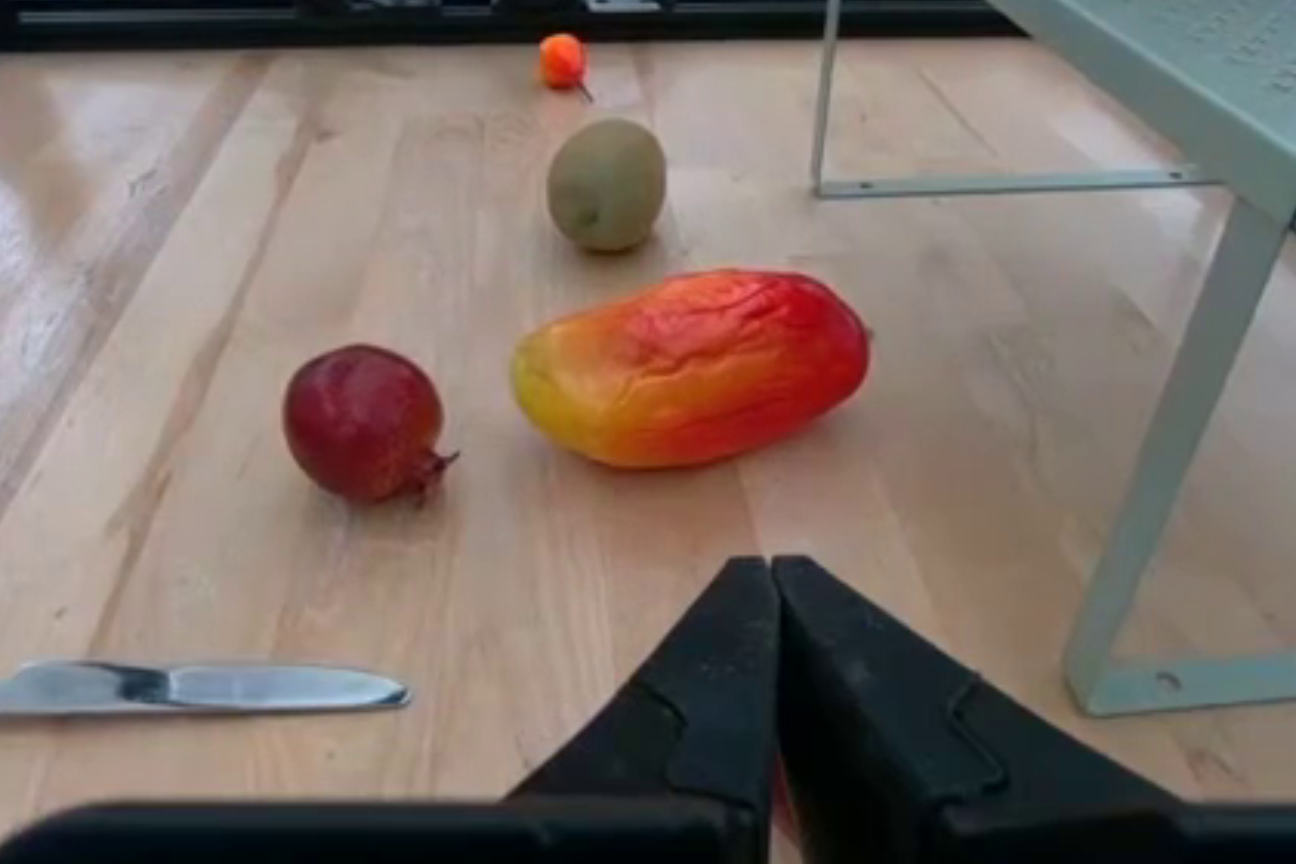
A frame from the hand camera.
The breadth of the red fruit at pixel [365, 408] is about 4.6 cm.
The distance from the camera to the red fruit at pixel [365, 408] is 30.1 cm.
